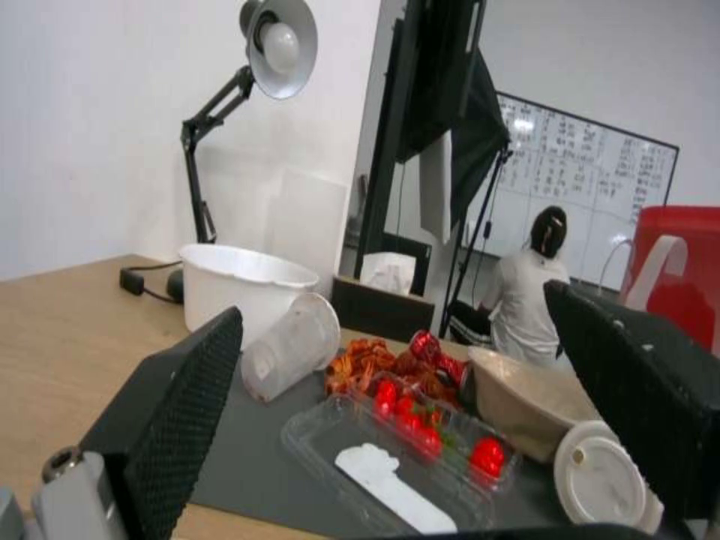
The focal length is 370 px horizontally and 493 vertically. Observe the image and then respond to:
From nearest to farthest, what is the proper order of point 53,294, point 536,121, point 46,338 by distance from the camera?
1. point 46,338
2. point 53,294
3. point 536,121

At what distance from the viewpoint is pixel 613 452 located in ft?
1.097

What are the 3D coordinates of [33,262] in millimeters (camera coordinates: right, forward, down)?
(-767, 833, -25)

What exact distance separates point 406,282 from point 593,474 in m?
0.500

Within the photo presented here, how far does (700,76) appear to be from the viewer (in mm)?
2638

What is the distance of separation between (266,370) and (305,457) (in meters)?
0.101

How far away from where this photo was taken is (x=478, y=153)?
1419 millimetres

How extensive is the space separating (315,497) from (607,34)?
127.84 inches

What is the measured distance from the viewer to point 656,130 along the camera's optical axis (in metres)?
2.662

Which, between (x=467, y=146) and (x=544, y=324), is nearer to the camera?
(x=467, y=146)

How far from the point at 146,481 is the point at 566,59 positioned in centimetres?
317.5

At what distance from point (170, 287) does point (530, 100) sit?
268.9 cm

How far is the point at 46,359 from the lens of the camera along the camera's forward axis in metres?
0.378

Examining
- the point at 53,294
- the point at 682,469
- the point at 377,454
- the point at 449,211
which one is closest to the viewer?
the point at 682,469

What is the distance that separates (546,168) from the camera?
261.0cm

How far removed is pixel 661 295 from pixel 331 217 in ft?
1.886

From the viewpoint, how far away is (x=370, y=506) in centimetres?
30.3

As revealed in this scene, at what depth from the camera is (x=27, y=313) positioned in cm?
45.7

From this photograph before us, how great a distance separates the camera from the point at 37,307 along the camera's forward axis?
0.477 metres

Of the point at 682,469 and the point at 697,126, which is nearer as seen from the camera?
the point at 682,469

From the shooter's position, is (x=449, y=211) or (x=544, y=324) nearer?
(x=449, y=211)

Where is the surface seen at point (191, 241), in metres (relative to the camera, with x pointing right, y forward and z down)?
(-0.397, 0.843, -0.061)

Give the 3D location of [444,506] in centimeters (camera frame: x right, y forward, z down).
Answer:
(7.4, 32.7, 15.6)
